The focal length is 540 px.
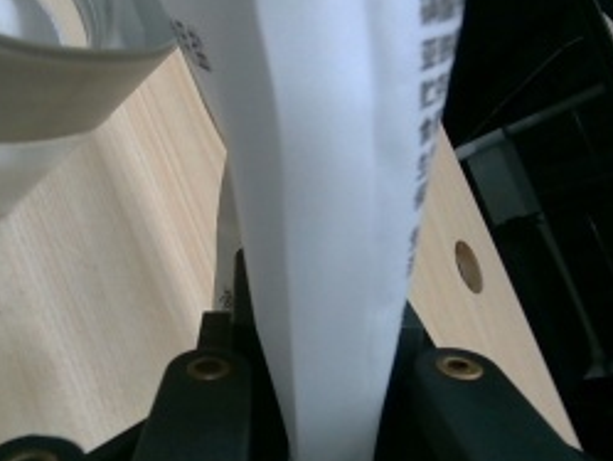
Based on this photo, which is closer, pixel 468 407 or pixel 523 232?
pixel 468 407

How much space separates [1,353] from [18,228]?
46mm

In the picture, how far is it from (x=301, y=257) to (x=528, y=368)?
1.653ft

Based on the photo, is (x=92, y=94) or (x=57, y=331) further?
(x=57, y=331)

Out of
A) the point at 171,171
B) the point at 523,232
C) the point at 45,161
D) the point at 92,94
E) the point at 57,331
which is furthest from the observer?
the point at 523,232

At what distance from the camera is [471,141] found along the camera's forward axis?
1.66 metres

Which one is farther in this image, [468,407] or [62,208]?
[62,208]

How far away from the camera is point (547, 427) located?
65 millimetres

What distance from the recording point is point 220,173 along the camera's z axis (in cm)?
27.6

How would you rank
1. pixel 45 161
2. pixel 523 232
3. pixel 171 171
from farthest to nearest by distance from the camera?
pixel 523 232, pixel 171 171, pixel 45 161

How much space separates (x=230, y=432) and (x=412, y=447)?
29 millimetres

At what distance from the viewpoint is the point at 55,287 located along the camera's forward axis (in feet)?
0.61

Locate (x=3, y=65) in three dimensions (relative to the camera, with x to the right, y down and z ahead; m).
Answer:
(-0.057, -0.031, 0.096)

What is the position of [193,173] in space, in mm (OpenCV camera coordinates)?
(-56, -28, 261)

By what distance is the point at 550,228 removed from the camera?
1.32 metres

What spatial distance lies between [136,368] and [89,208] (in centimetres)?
6.7

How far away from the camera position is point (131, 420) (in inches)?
7.55

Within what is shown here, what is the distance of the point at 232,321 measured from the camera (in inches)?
3.42

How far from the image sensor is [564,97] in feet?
4.82

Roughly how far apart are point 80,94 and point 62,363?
0.11 meters

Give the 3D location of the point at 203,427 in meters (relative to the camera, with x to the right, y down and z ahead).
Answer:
(-0.012, 0.023, 0.061)

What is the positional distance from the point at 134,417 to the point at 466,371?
0.15 meters

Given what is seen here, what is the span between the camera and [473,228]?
52.0 cm
